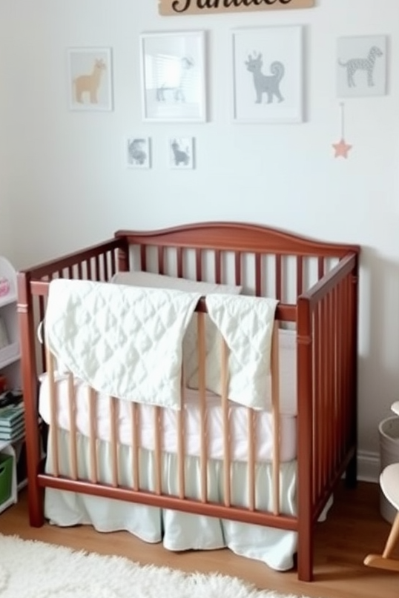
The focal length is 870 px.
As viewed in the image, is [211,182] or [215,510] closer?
[215,510]

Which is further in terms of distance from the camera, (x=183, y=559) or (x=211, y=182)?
(x=211, y=182)

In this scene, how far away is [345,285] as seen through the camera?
3190 mm

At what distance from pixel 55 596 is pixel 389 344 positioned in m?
1.54

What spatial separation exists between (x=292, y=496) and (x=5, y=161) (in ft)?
6.51

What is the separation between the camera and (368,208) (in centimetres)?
330

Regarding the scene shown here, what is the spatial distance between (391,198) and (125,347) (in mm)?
1171

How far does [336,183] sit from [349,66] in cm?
45

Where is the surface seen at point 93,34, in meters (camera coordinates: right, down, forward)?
(-0.45, -1.12, 3.63)

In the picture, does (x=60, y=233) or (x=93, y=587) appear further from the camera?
(x=60, y=233)

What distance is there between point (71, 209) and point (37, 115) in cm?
43

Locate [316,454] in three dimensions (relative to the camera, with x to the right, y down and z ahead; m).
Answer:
(0.39, 0.52, 2.92)

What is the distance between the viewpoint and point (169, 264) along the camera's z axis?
369 cm

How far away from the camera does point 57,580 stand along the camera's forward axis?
287cm

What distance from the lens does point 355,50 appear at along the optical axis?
319 centimetres

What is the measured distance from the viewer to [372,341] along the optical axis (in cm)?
342

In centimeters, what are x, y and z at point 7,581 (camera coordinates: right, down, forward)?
(-62, 92, 289)

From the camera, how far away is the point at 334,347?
3088 millimetres

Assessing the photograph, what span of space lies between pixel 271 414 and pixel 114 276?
1.13m

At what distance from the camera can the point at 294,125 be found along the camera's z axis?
3.36 meters

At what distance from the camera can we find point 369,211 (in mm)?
3303
